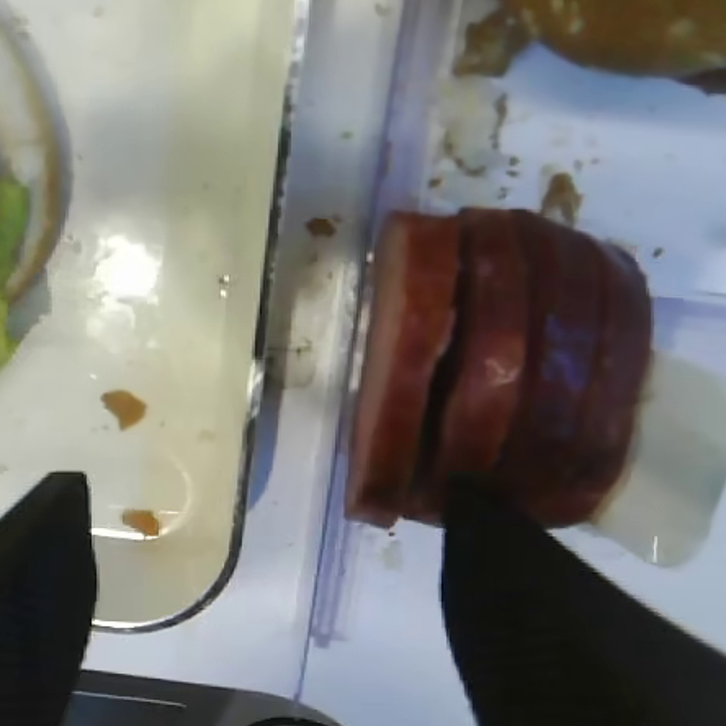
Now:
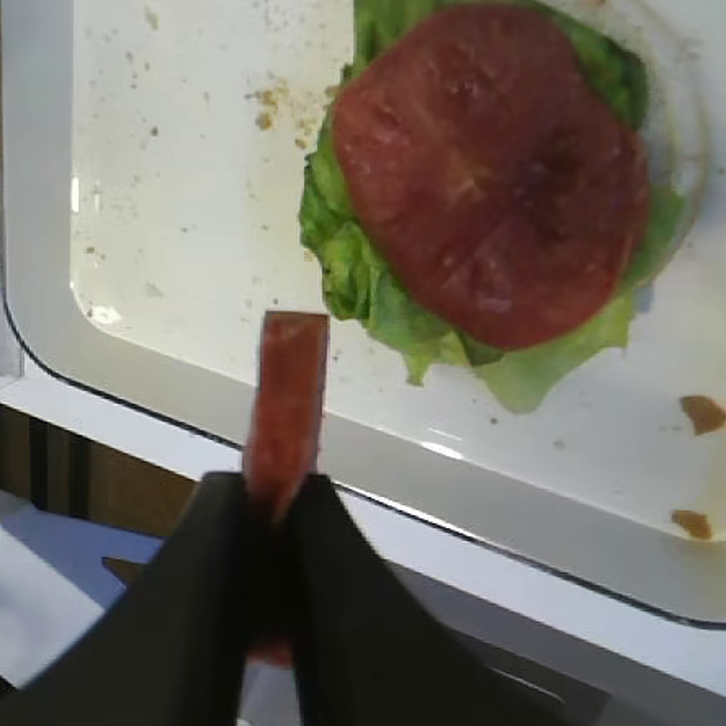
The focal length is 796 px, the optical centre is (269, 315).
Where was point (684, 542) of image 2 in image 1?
[138, 542]
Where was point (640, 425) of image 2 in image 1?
[72, 432]
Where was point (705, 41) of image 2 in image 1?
[30, 22]
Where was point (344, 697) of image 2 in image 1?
on the gripper
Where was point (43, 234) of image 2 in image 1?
out of view
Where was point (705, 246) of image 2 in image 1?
[84, 237]
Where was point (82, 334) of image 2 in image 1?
out of view
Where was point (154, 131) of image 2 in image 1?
out of view
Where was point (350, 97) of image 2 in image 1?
out of view
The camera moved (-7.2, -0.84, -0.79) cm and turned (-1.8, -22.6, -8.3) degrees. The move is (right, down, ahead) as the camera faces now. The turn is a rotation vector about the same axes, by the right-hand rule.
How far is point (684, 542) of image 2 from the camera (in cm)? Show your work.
Same point in image 1: (138, 542)
Lens distortion: small
Corrected for the turn = (138, 542) rotated by (1.8, 22.6, 8.3) degrees = (425, 518)
Shift in x = 425 − 684 = -259 px
Pixels from centre = 425 − 269 = 156 px
Depth = (focal length × move right − pixels from centre × move ahead) ÷ shift = (796 × (-7.2) − 156 × (-0.79)) ÷ (-259) = (-5731.2 − (-123.24)) ÷ (-259) = -5607.96 ÷ (-259) = 21.7 cm
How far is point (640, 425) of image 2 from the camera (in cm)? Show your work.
Same point in image 1: (72, 432)
Lens distortion: small
Corrected for the turn = (72, 432) rotated by (1.8, 22.6, 8.3) degrees = (377, 398)
Shift in x = 377 − 640 = -263 px
Pixels from centre = 377 − 269 = 108 px
Depth = (focal length × move right − pixels from centre × move ahead) ÷ shift = (796 × (-7.2) − 108 × (-0.79)) ÷ (-263) = (-5731.2 − (-85.32)) ÷ (-263) = -5645.88 ÷ (-263) = 21.5 cm
